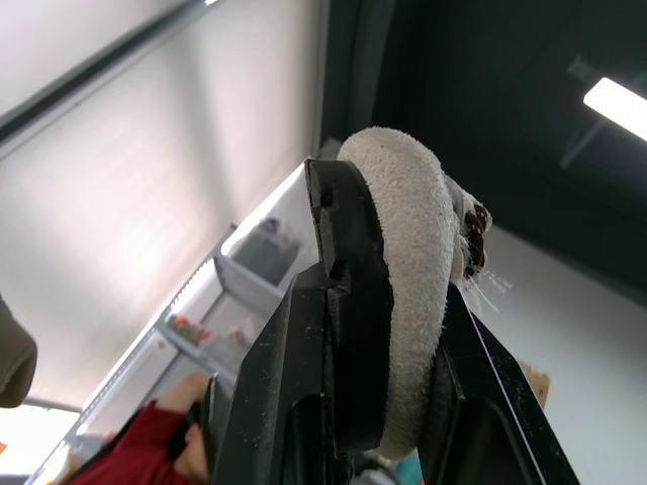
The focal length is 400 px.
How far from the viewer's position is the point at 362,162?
0.089 metres

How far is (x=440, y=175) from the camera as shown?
80 millimetres

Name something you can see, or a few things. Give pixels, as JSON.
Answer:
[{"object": "strip light", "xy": [616, 106]}, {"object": "pale blind", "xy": [131, 151]}]

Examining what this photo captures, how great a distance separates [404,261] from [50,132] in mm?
1202

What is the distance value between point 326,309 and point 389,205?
0.023 metres

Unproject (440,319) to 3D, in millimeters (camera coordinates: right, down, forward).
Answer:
(19, 13, 67)

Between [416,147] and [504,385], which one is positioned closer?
[504,385]

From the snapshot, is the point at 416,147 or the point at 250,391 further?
the point at 416,147

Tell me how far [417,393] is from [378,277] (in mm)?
20

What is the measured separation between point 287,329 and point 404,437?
0.028 metres

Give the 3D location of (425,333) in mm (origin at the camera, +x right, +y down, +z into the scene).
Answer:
(16, 15, 66)

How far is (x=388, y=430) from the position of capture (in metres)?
0.070

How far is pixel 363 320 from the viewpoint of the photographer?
0.223 feet

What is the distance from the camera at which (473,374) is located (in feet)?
0.198

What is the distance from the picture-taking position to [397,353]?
0.067 metres

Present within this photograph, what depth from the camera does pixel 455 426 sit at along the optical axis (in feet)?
0.196

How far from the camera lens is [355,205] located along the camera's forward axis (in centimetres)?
8.0
